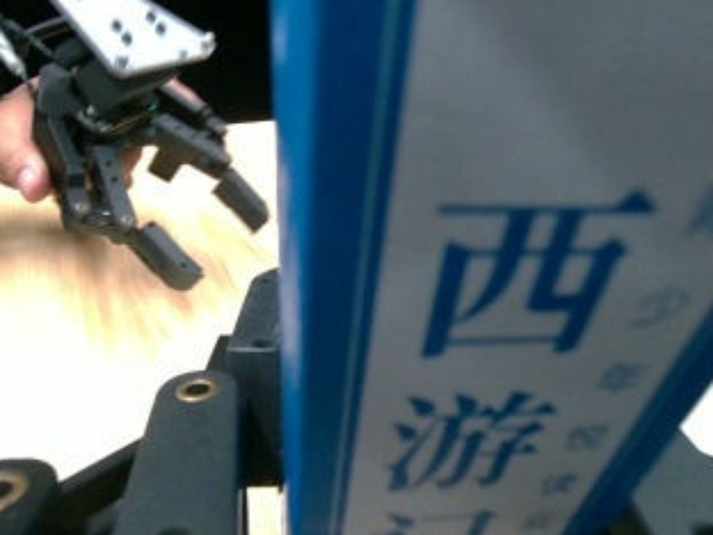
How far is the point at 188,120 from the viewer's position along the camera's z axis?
294 millimetres

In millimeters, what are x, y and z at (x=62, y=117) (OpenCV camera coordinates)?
(-149, -76, 243)

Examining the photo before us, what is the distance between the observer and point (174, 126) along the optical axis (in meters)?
0.28

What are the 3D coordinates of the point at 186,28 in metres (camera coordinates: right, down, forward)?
(-0.086, -0.120, 0.244)

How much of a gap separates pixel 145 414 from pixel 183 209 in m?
0.20

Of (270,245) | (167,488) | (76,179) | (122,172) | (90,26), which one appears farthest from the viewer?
(270,245)

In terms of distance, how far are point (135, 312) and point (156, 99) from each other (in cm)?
12.5

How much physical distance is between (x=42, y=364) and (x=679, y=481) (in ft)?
0.92

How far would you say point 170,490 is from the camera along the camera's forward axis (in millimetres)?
54

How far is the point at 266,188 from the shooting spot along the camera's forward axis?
0.44 m

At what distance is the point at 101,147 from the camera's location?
254 millimetres

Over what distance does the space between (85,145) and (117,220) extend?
48mm

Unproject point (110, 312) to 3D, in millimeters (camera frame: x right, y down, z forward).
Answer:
(-148, 27, 290)

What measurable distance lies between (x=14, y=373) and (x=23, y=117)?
0.448ft

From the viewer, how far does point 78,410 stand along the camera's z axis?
9.12 inches

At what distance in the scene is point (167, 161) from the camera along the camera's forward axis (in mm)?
302

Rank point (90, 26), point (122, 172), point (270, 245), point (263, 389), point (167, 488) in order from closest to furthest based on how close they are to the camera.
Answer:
point (167, 488), point (263, 389), point (90, 26), point (122, 172), point (270, 245)

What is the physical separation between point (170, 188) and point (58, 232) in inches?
3.96

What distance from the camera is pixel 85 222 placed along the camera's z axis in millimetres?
242

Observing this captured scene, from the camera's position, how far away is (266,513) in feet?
0.67

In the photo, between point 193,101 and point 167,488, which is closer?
point 167,488

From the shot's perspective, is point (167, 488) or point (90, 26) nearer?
point (167, 488)
